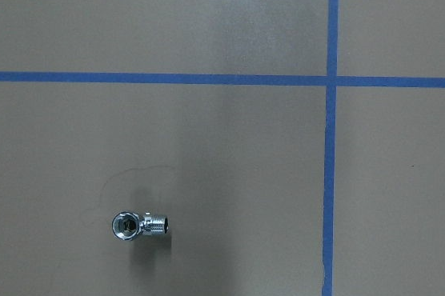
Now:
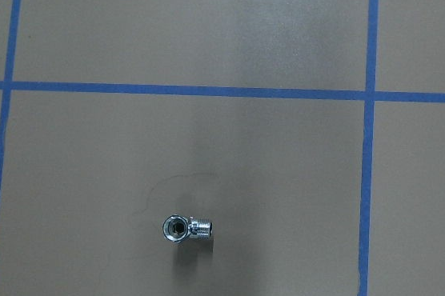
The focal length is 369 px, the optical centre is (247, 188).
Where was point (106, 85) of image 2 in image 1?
[52, 73]
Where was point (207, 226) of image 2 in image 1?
[162, 222]
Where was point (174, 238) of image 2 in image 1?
[125, 236]
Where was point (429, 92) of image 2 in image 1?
[392, 76]
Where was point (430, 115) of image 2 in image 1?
[393, 100]
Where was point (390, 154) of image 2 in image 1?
[353, 141]
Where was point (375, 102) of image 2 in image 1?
[337, 88]
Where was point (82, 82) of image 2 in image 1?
[26, 70]
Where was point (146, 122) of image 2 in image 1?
[97, 112]
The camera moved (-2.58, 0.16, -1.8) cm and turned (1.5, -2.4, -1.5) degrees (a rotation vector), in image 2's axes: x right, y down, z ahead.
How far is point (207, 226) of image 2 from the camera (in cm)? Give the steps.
In image 1: (162, 222)
Lens distortion: small
With the camera's turn undone = (162, 222) rotated by (-1.5, 2.4, 1.5) degrees = (177, 229)
Disparity in x = 177 - 207 = -30 px
Pixels from centre = 177 - 247 = -70 px
Depth = (focal length * move right - pixels from centre * move ahead) / disparity = (369 * (-2.58) - (-70) * (-1.8)) / (-30) = (-952.02 - 126) / (-30) = -1078.02 / (-30) = 35.9 cm
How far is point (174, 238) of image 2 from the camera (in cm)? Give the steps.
In image 1: (125, 236)
Lens distortion: small
With the camera's turn undone = (125, 236) rotated by (-1.5, 2.4, 1.5) degrees = (140, 242)
Disparity in x = 140 - 174 = -34 px
Pixels from centre = 140 - 247 = -107 px
Depth = (focal length * move right - pixels from centre * move ahead) / disparity = (369 * (-2.58) - (-107) * (-1.8)) / (-34) = (-952.02 - 192.6) / (-34) = -1144.62 / (-34) = 33.7 cm
